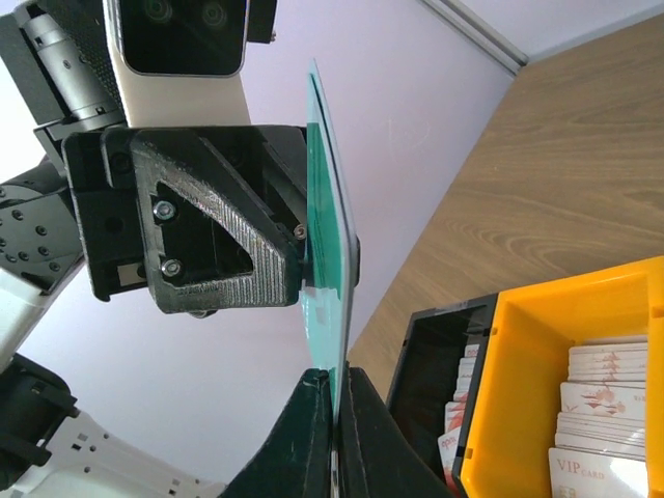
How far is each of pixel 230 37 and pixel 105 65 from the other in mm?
84

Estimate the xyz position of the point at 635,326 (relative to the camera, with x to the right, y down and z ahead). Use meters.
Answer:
(0.200, 0.050, 0.266)

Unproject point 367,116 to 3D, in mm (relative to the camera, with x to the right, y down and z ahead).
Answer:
(57, -225, 681)

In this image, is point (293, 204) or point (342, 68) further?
point (342, 68)

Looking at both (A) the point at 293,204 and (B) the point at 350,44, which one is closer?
(A) the point at 293,204

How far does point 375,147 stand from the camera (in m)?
0.693

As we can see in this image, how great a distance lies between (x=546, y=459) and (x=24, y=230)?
0.362 metres

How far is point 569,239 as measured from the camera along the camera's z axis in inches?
15.43

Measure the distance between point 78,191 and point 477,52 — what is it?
71.6 centimetres

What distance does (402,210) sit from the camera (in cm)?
72.3

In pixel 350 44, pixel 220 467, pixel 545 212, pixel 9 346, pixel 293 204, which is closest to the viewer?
pixel 293 204

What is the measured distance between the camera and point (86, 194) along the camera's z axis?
0.144m

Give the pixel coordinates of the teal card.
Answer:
(326, 240)

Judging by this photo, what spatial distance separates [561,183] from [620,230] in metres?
0.112

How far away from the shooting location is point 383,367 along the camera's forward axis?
584mm

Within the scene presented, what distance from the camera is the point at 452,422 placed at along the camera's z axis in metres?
0.380

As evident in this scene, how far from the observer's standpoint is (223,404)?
0.744 metres

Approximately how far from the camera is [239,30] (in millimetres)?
146
